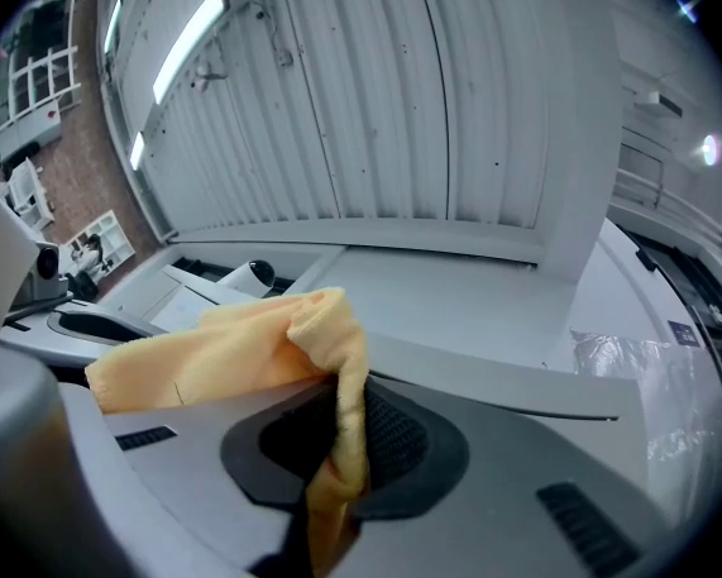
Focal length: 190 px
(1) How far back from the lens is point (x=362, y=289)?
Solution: 0.940 m.
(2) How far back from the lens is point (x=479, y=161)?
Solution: 0.788 m.
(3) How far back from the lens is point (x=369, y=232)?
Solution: 1.135 m.
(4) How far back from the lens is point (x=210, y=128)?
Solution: 1.169 m.
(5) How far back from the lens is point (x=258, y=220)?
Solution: 1.749 m.
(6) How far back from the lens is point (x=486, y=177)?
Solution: 0.826 m.
